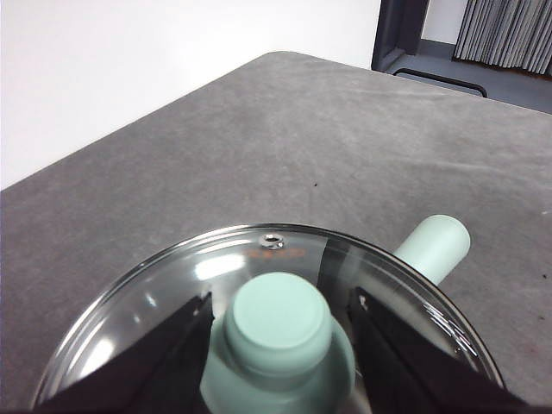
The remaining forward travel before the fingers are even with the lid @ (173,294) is 5 centimeters.
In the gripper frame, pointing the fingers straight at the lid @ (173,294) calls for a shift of 5 centimeters left and 3 centimeters down.
